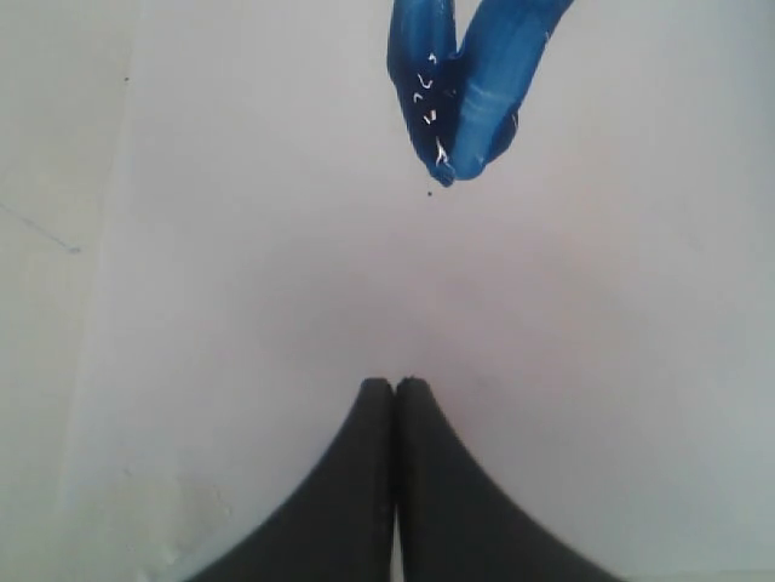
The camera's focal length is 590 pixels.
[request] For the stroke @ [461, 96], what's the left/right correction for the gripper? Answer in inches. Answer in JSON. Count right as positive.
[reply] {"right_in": 0.8}
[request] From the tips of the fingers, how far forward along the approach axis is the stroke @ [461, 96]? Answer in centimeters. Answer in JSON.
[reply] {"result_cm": 7.0}
